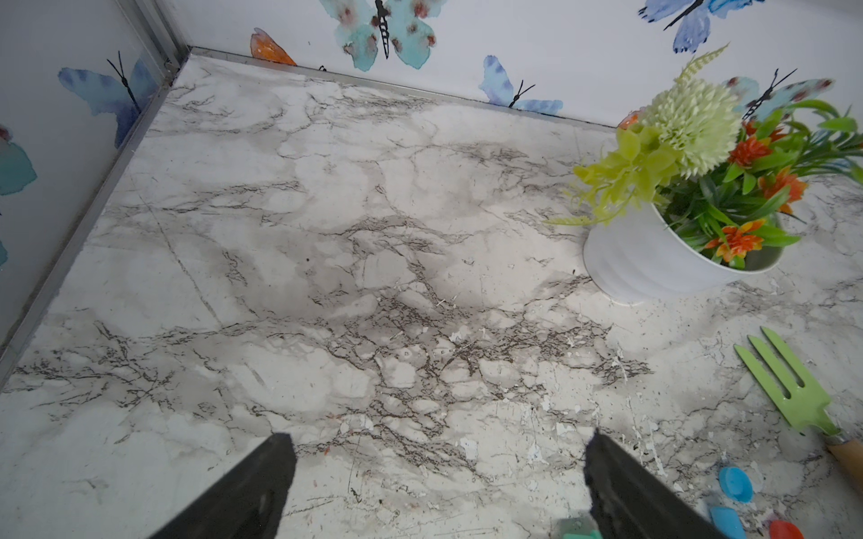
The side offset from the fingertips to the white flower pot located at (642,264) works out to 182 millimetres to the right.
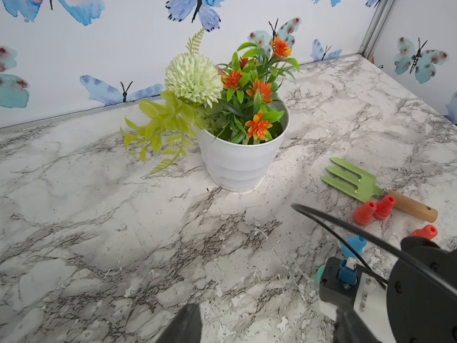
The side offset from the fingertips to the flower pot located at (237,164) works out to 35 millimetres to the left.
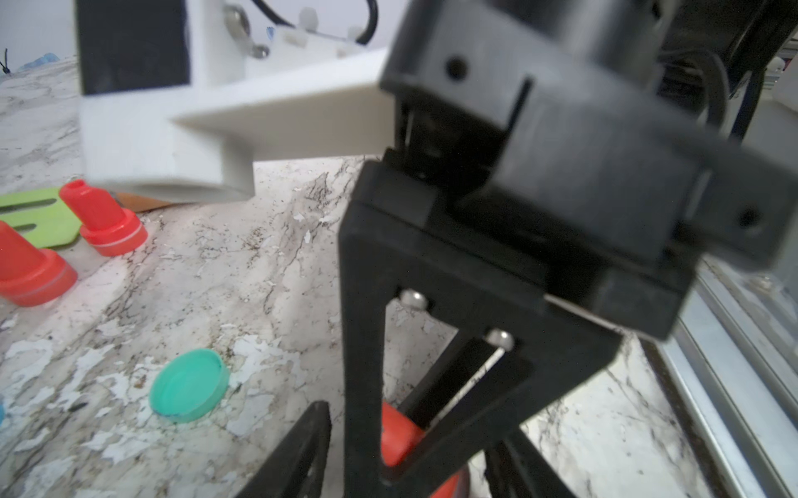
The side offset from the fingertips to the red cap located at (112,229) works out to 169 millimetres to the left.
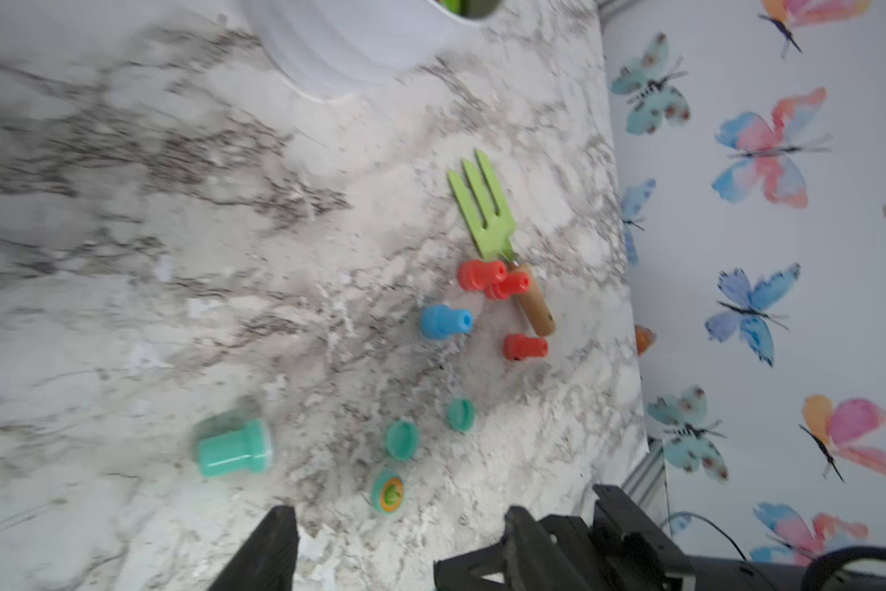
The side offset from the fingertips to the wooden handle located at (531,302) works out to 140 millimetres to the right.
